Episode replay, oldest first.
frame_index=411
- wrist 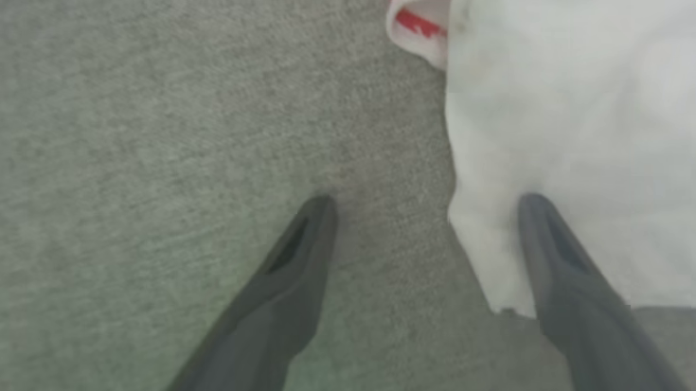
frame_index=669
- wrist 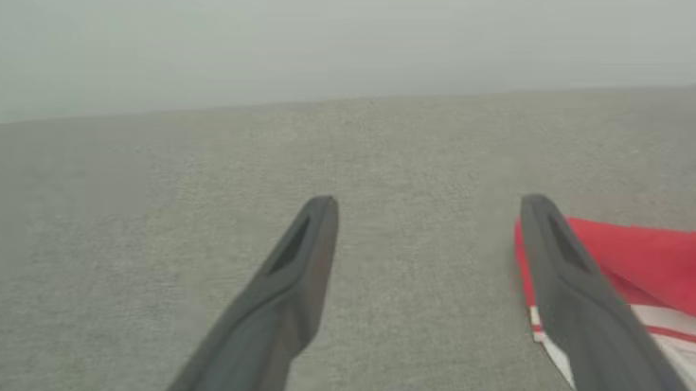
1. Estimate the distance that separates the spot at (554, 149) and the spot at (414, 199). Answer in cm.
Roughly 13.3 cm
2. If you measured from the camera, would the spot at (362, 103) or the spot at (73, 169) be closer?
The spot at (73, 169)
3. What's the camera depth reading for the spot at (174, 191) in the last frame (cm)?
Roughly 34.4 cm
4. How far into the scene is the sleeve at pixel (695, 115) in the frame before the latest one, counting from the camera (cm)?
Roughly 8.2 cm
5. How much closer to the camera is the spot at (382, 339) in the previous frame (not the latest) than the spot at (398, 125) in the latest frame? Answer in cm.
29.8 cm
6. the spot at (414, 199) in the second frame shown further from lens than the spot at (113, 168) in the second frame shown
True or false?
False
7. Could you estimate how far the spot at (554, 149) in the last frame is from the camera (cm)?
Roughly 35.1 cm
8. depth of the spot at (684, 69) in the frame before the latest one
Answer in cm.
Roughly 8.3 cm
